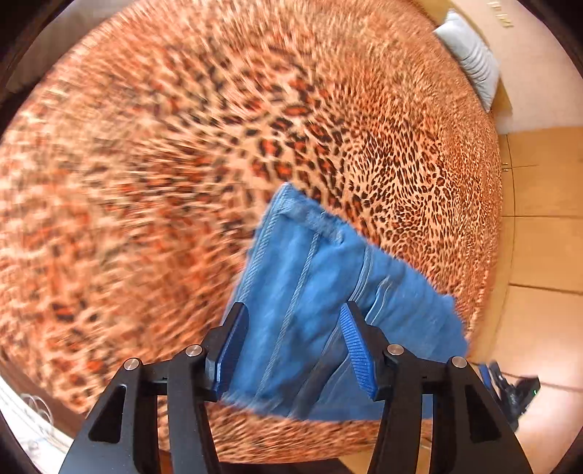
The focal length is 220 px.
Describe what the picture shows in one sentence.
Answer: A gripper with two black fingers reaches toward a crumpled piece of blue denim clothing on a leopard-print cover, with a light pillow near the top right.
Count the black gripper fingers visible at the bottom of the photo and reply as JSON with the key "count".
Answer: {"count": 2}
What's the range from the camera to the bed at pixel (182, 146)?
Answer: I'd say 0.164 m.
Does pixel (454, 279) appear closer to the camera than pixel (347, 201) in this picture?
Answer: no
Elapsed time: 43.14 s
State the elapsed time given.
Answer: 43.14 s
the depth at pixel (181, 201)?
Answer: About 0.165 m from the camera.
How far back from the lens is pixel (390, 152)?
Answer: 0.300 m.
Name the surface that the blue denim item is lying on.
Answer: a leopard-print bedspread
